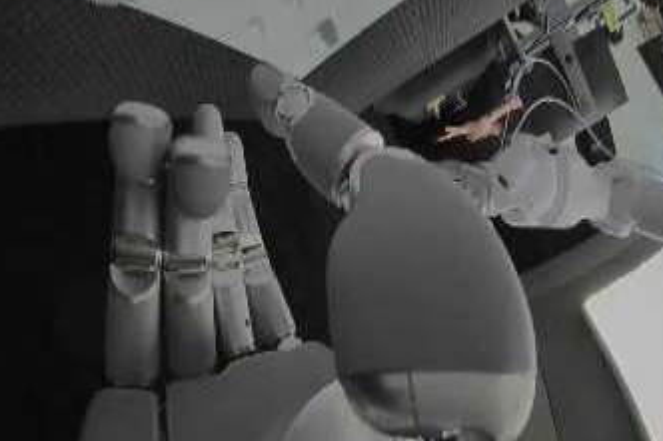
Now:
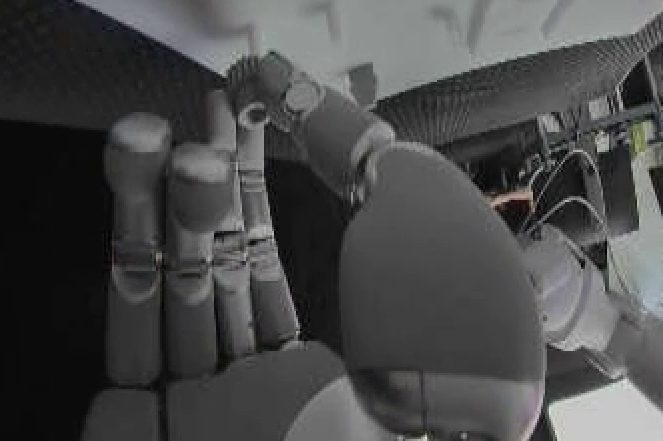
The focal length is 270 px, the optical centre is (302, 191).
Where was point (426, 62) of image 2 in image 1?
[366, 5]
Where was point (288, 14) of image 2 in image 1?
[275, 5]
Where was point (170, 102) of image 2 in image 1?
[210, 83]
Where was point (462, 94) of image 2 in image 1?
[408, 19]
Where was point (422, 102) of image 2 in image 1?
[379, 36]
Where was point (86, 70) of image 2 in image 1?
[162, 70]
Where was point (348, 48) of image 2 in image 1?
[312, 13]
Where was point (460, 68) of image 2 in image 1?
[394, 0]
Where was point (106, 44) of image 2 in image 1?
[178, 49]
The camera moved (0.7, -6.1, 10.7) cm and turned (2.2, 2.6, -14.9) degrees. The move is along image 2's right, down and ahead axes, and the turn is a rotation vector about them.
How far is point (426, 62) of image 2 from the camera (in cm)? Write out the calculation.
In image 1: (366, 5)
Lens distortion: too large to triangulate
Estimated depth ≈ 19.3 cm
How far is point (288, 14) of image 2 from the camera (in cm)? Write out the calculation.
In image 1: (275, 5)
Lens distortion: too large to triangulate
Estimated depth ≈ 12.1 cm
